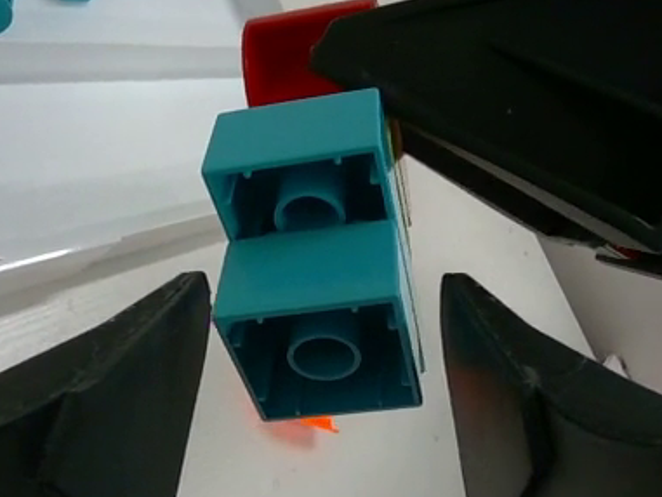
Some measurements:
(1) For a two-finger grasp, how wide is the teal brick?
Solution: About 1.3 in.
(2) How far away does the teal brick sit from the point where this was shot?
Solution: About 4.7 in.
